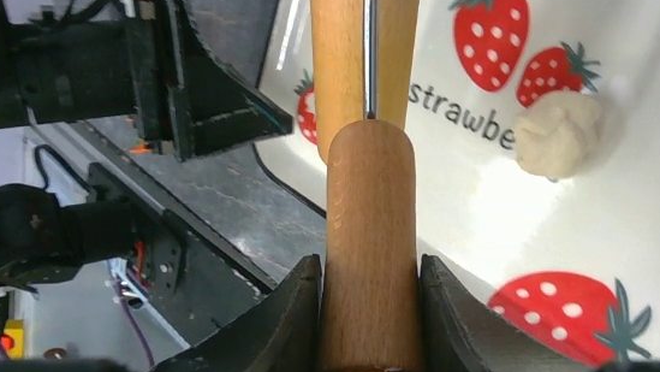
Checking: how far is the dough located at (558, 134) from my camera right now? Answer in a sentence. The estimated depth of the dough located at (558, 134) from the camera is 0.24 m.
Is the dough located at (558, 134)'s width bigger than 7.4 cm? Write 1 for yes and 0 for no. 0
